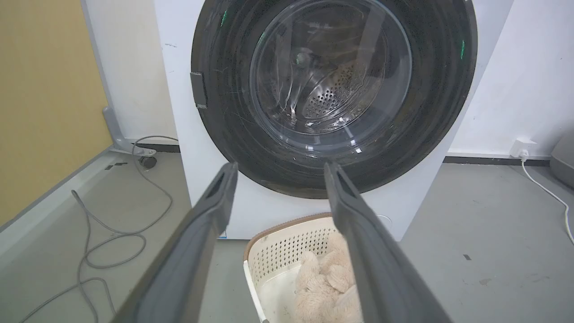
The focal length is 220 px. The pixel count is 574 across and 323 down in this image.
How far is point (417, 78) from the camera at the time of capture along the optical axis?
0.401 m

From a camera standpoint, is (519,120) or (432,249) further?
(519,120)

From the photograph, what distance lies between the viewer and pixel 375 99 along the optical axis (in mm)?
474

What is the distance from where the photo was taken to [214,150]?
1.574 ft

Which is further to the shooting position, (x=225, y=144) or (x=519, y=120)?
(x=519, y=120)

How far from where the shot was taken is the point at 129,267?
1.922 ft

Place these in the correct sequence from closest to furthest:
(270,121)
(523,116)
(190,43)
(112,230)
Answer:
(190,43), (270,121), (112,230), (523,116)

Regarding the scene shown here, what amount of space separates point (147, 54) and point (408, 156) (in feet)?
3.313

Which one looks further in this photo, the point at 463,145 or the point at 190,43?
the point at 463,145

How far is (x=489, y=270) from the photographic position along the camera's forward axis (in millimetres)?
623

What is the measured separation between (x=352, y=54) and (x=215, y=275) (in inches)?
24.76

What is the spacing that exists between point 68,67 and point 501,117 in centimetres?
185.7

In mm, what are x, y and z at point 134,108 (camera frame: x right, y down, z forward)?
(-690, -224, 984)

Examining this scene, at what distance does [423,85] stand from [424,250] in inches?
21.59

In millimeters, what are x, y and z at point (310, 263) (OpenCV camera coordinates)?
(59, 245, 502)

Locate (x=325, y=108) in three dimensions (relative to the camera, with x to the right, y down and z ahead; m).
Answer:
(0.090, -0.108, 0.488)

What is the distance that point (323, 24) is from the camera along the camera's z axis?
0.385 m

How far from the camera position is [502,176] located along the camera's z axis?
1.055 meters

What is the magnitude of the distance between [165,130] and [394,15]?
103.1cm

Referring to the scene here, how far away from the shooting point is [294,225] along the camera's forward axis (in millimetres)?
556

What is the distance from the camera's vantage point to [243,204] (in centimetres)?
57.0

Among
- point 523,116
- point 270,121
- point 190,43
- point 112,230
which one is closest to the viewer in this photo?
point 190,43

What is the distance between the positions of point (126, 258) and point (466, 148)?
1518mm
